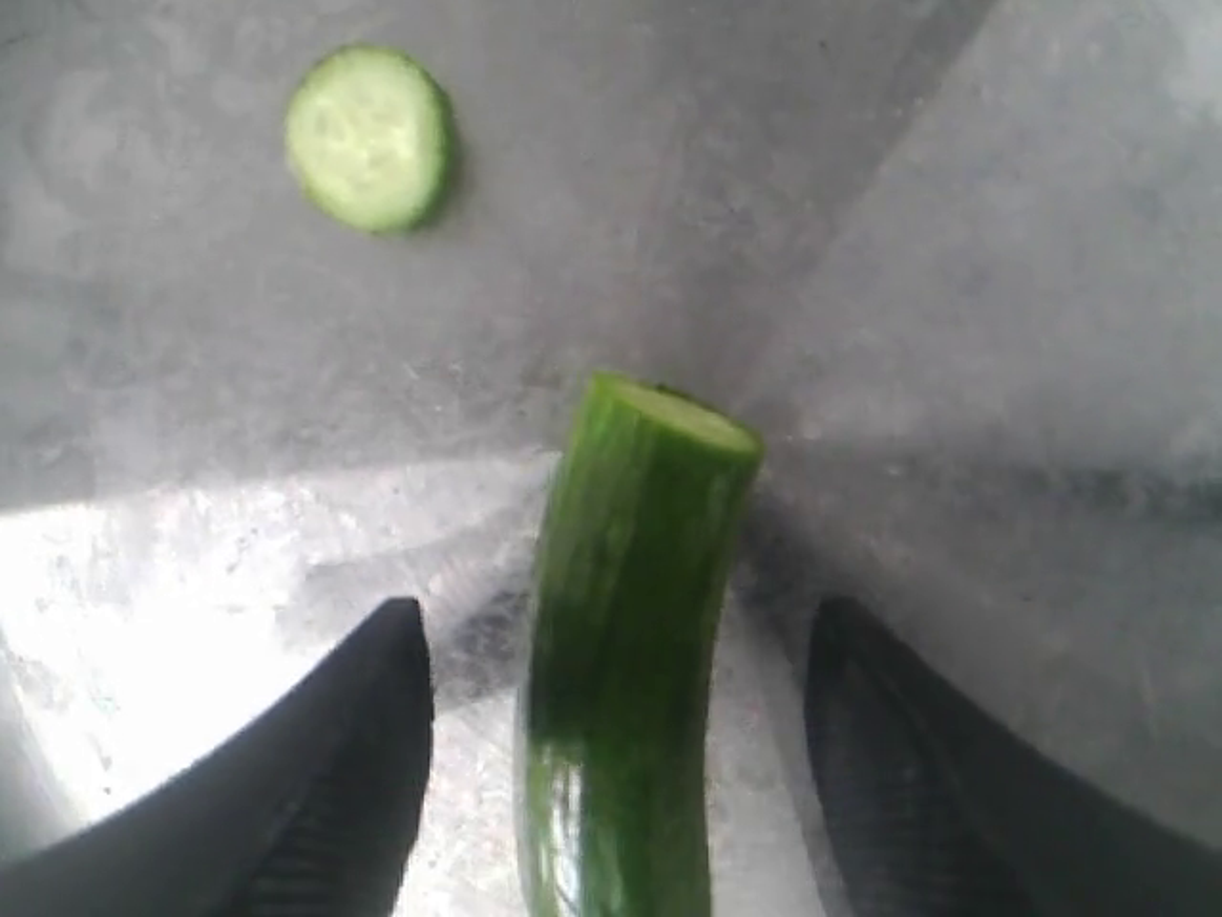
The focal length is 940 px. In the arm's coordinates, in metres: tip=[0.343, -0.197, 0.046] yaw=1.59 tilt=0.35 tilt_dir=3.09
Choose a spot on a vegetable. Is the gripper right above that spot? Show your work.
Vegetable: at (638, 535)
Where the gripper would land: (621, 667)
Gap right in the image ≈ 0.001 m
Gap up in the image ≈ 0.018 m
Image right, in the arm's axes = (cos(yaw), sin(yaw)) = (cos(1.59), sin(1.59)) = (-0.019, 1.000)
Image up, in the arm's axes = (-sin(yaw), cos(yaw)) = (-1.000, -0.019)
Move = gap right × image right + gap up × image up = 0.001 × (-0.019, 1.000) + 0.018 × (-1.000, -0.019) = (-0.018, 0.001) m
Target = tip + move = (0.343, -0.197) + (-0.018, 0.001) = (0.325, -0.196) m
Length of the move = √((-0.018)² + 0.001²) = 0.018 m
Lined up (within 0.02 m)? 0.018 < 0.02, so yes
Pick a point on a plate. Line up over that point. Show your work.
Plate: at (993, 287)
Where the gripper would land: (621, 667)
Gap right in the image ≈ 0.053 m
Gap up in the image ≈ 0.050 m
Image right, in the arm's axes = (cos(yaw), sin(yaw)) = (cos(1.59), sin(1.59)) = (-0.019, 1.000)
Image up, in the arm's axes = (-sin(yaw), cos(yaw)) = (-1.000, -0.019)
Move = gap right × image right + gap up × image up = 0.053 × (-0.019, 1.000) + 0.050 × (-1.000, -0.019) = (-0.051, 0.052) m
Target = tip + move = (0.343, -0.197) + (-0.051, 0.052) = (0.292, -0.145) m
Length of the move = √((-0.051)² + 0.052²) = 0.073 m
Lined up to begin with (within 0.02 m)? 0.073 ≥ 0.02, so no
